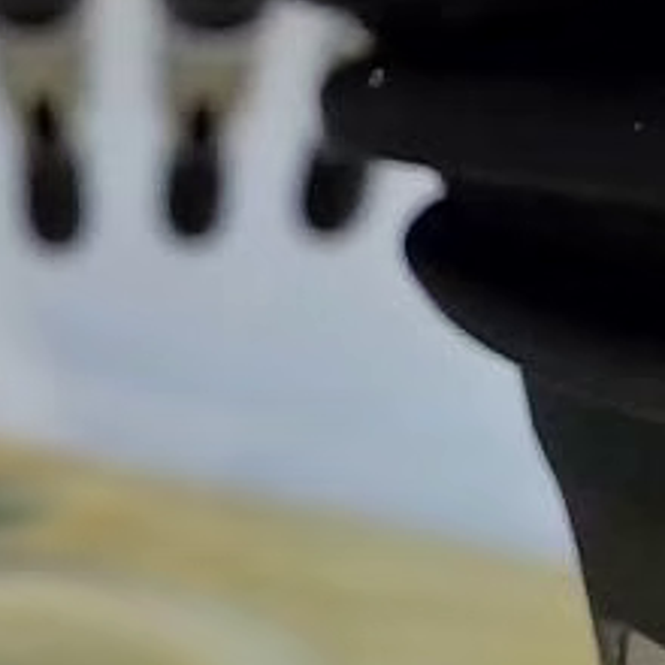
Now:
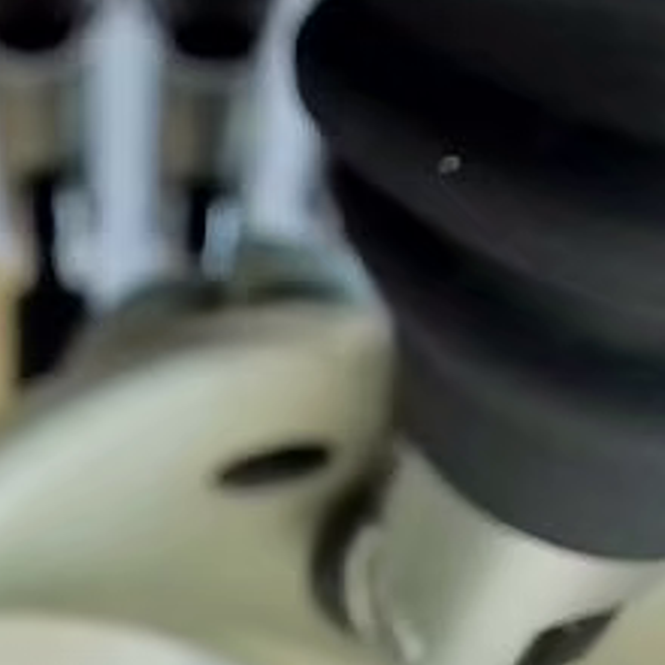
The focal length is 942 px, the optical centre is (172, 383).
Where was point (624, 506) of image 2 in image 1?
out of view
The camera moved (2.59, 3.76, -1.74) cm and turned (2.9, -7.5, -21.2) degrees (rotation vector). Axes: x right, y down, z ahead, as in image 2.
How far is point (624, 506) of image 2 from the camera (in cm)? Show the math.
Same point in image 1: out of view, so can't triangulate
Depth by eye ≈ 9.3 cm
